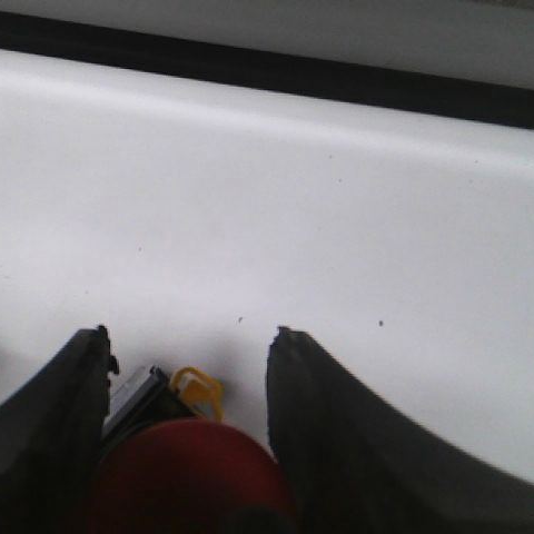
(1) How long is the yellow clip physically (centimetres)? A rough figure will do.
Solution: 2 cm
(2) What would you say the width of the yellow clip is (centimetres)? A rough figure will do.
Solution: 1 cm
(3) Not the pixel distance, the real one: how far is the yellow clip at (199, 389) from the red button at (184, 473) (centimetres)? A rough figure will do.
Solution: 7 cm
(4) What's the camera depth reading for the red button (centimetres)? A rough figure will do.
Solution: 10 cm
